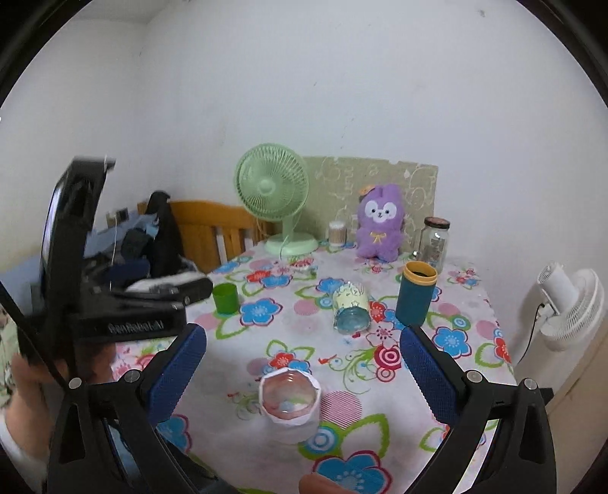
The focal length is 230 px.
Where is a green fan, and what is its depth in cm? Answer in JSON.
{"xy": [272, 189], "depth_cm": 57.9}
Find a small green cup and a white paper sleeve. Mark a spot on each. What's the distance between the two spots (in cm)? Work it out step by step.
Small green cup: at (225, 298), depth: about 42.1 cm
White paper sleeve: at (289, 406), depth: about 25.4 cm
Difference in the image plane: about 17.2 cm
Depth difference = 42.1 - 25.4 = 16.7 cm
Total distance = sqrt(difference in the image plane^2 + depth difference^2) = sqrt(17.2^2 + 16.7^2) = 24.0 cm
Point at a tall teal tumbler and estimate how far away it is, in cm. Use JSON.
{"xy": [416, 292], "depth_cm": 34.8}
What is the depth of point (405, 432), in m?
0.202
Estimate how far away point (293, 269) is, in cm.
60.5
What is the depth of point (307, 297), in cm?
49.0
